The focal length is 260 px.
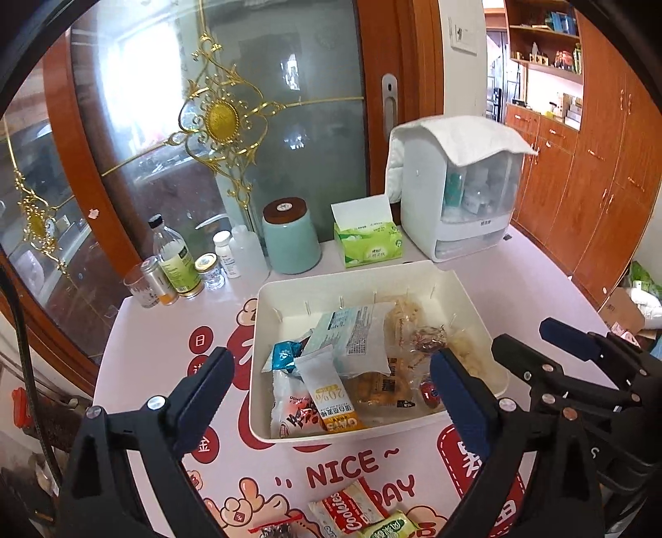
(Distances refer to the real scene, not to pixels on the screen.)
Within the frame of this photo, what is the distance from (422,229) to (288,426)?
0.438 m

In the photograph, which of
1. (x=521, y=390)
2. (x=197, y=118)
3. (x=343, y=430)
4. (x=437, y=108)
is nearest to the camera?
(x=343, y=430)

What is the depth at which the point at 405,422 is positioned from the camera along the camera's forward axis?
23.0 centimetres

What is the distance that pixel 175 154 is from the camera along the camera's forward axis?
0.402m

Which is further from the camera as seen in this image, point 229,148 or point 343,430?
point 229,148

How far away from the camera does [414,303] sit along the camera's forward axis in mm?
423

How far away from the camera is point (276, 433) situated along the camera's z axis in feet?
0.889

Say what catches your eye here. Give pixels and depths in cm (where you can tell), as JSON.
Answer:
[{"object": "blue-white packet", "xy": [284, 356], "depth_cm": 33.3}, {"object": "cream plastic bin", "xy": [417, 273], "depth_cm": 41.6}, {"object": "green tissue box", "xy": [368, 237], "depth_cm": 50.6}, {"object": "teal canister", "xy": [291, 236], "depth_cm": 47.7}, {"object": "green packet", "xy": [388, 528]}, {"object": "clear bag", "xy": [365, 331]}]

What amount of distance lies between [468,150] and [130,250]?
2.425 ft

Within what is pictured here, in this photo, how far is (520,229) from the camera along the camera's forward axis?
1686 mm

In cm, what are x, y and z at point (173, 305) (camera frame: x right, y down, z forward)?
(-36.1, 5.7, 50.9)

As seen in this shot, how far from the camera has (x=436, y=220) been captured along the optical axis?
1.441ft

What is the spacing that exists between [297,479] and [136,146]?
64.9 centimetres

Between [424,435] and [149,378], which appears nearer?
[424,435]

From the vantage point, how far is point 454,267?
51.0cm

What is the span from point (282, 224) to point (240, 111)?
246mm

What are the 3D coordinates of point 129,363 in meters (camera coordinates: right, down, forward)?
(-0.427, 0.175, 0.398)

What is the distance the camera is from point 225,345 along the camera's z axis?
42.6 centimetres
